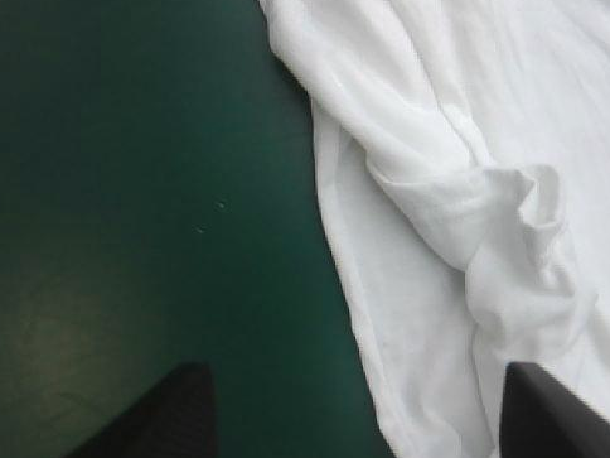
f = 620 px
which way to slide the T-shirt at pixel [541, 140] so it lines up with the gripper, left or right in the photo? left
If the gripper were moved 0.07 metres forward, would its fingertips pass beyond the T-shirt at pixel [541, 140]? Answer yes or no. no
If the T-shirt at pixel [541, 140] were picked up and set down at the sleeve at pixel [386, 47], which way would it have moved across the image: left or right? left
